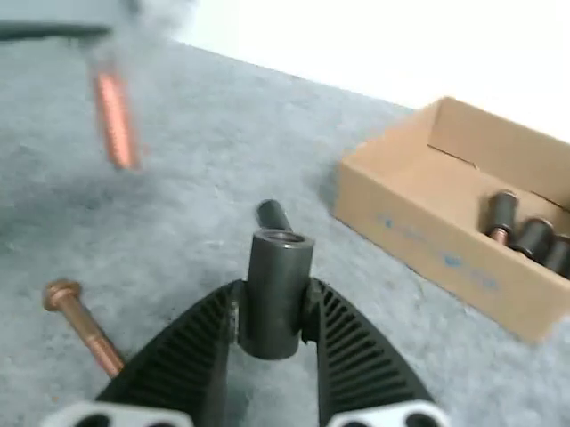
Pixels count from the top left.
Judge whether the loose sleeve near (272, 214) lies more than 0.2 meters away from the camera.
yep
Can you tell me which is farther away, the matt black sleeve near (278, 285) or the spot at (156, 177)?
spot at (156, 177)
Which object, the loose bolt near (85, 330) or the spot at (100, 159), has more distance to the camera?
spot at (100, 159)
Of the spot at (279, 44) and the spot at (516, 114), which sits deeper in the scene?
spot at (279, 44)
Relative to the camera, is the spot at (70, 219) farther off than the spot at (37, 84)?
nope
how far the spot at (279, 44) from the matt black sleeve near (278, 285)
(in metres) Just the number.
0.424
What's the distance between the spot at (100, 159) and the loose bolt near (85, 330) (metres)? Just the number.
0.171
